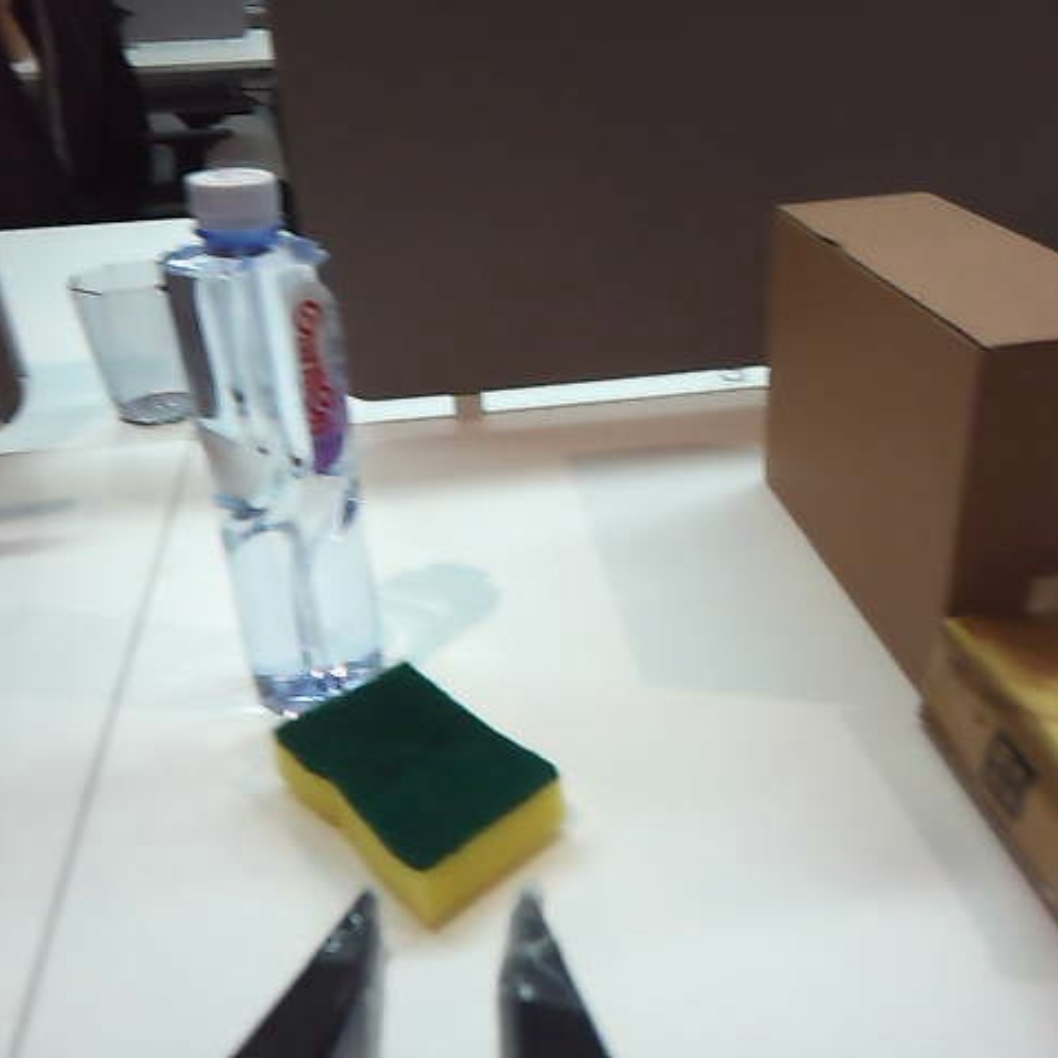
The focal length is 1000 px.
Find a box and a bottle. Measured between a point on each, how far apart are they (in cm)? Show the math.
Box: pixel (981, 397), depth ≈ 37.8 cm
Bottle: pixel (252, 307), depth ≈ 36.9 cm
Offset in the image plane ≈ 27.4 cm
Depth offset = 37.8 − 36.9 = 0.9 cm
Total distance = √(offset in the image plane² + depth offset²) = √(27.4² + 0.9²) = 27.4 cm
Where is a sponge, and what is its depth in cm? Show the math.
Pixel: (433, 794)
Opposite edges: (355, 843), (479, 719)
Size in pixels = √((479 − 355)² + (843 − 719)²) = 175 px
Actual size ≈ 6.9 cm
Distance from the camera = focal length × actual size ÷ size in pixels = 1000 × 6.9 ÷ 175 = 39.4 cm
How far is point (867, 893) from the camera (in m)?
0.369
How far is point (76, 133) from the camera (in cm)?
247.5
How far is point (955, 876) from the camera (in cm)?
37.5
